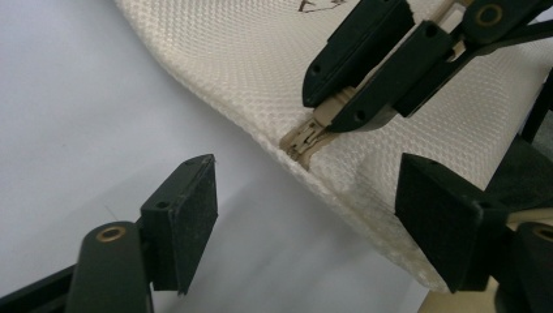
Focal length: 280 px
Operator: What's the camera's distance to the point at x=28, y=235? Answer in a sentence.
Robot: In camera coordinates, the point at x=28, y=235 has a depth of 10.8 cm.
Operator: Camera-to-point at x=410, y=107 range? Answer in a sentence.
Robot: The point at x=410, y=107 lies at roughly 8.4 cm from the camera.
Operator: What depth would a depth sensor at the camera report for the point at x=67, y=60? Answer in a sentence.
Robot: The point at x=67, y=60 appears at a camera distance of 14.6 cm.
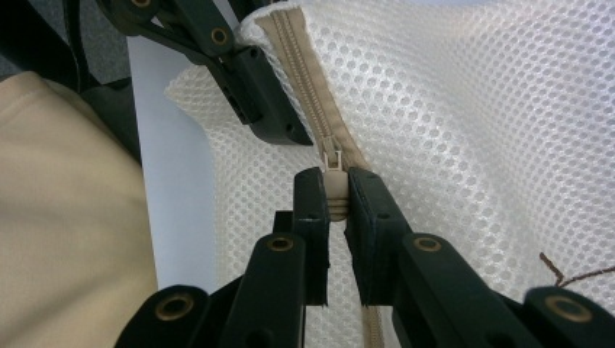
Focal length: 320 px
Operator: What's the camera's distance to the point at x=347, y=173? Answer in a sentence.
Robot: In camera coordinates, the point at x=347, y=173 has a depth of 9.8 cm.
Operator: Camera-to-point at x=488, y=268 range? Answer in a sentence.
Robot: The point at x=488, y=268 lies at roughly 9.3 cm from the camera.
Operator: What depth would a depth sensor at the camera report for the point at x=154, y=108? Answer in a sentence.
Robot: The point at x=154, y=108 appears at a camera distance of 16.7 cm.
